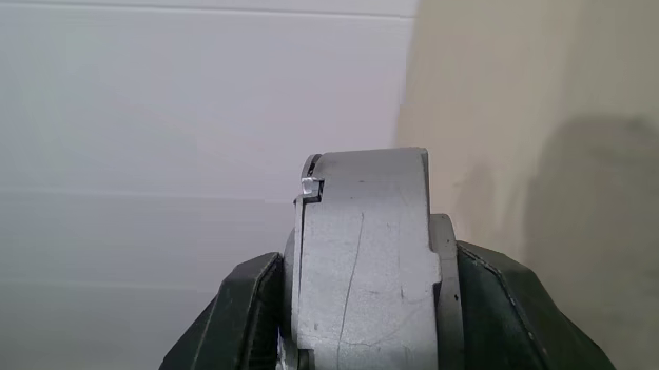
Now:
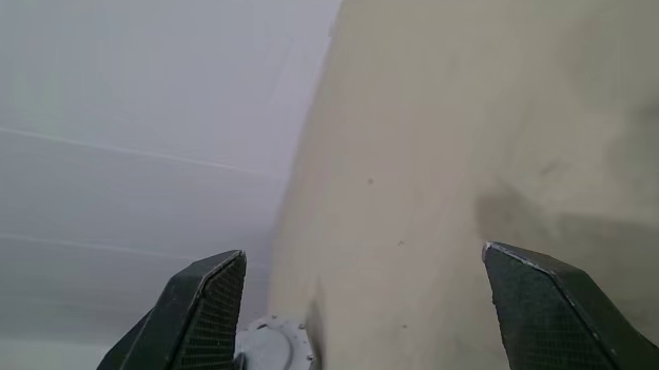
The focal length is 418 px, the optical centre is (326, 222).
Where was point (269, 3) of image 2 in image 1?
[349, 33]
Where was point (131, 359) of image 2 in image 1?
on the gripper
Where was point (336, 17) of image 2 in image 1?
[413, 32]
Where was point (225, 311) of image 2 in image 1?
on the gripper
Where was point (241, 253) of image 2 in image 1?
on the gripper
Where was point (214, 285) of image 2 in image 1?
on the gripper
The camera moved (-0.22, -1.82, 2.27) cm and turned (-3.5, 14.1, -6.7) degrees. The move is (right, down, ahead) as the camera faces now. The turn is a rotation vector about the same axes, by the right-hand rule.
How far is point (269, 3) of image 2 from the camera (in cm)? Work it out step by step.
Same point in image 1: (349, 33)
Lens distortion: small
Without the rotation = (349, 33) rotated by (3.5, -14.1, 6.7) degrees = (269, -3)
Disparity in y = -3 - 3 = -6 px, too small to triangulate
Depth ≈ 54.6 cm
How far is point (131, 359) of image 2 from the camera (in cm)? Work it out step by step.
Same point in image 1: it moves with the camera, so can't triangulate
Depth ≈ 6.1 cm
